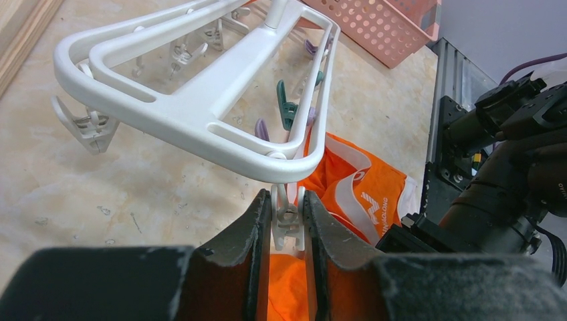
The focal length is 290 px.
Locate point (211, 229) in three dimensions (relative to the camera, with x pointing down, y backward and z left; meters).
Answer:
(0.062, -0.258, 0.069)

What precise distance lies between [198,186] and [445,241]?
0.211 metres

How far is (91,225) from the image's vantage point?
21.9 cm

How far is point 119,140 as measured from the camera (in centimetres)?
25.3

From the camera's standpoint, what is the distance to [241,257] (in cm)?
6.9

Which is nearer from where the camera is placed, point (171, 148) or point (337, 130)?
point (171, 148)

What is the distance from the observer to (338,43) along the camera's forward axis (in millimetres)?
472

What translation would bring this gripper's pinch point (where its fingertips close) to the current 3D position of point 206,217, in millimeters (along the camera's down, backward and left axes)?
(32, -111, 73)

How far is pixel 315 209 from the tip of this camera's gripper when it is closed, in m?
0.036

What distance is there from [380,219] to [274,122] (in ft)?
0.547

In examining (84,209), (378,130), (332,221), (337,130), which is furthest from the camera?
(378,130)

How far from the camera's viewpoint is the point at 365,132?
0.409 meters

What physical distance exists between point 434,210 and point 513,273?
41.5 cm

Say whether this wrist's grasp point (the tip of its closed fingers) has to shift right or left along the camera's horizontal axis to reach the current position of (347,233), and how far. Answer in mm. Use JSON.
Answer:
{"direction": "right", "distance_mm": 19}

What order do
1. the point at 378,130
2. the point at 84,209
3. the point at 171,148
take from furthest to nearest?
the point at 378,130, the point at 171,148, the point at 84,209

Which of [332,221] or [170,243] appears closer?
[332,221]

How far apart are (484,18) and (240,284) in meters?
0.778

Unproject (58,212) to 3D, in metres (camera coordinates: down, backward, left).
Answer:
(0.039, -0.212, 0.171)

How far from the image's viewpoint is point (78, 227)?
0.215 metres

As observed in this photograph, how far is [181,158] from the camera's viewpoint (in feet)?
0.894

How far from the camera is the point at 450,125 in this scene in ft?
1.600

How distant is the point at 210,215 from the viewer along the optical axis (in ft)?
0.863

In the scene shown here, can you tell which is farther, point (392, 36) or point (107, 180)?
point (392, 36)

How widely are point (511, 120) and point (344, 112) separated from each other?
0.196m

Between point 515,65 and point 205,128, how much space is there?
803mm

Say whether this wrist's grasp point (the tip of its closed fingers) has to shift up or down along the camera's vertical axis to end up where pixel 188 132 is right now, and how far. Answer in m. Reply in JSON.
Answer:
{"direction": "up", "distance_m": 0.031}

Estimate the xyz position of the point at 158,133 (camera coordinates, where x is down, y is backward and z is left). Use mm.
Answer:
(-12, -124, 56)
